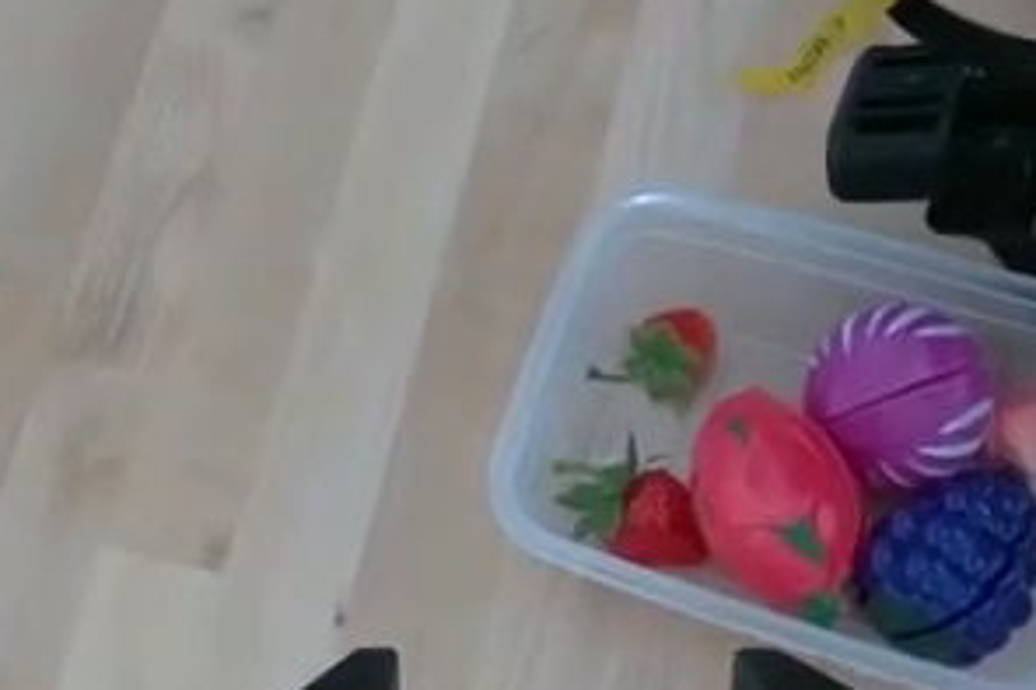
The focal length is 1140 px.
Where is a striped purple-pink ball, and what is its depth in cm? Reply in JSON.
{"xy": [901, 376], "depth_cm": 32.2}
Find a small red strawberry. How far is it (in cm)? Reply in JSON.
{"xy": [628, 502], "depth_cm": 35.2}
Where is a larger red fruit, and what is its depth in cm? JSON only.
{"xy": [778, 485], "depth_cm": 31.8}
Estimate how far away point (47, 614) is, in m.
0.399
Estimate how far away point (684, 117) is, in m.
0.407
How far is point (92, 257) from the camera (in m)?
0.431
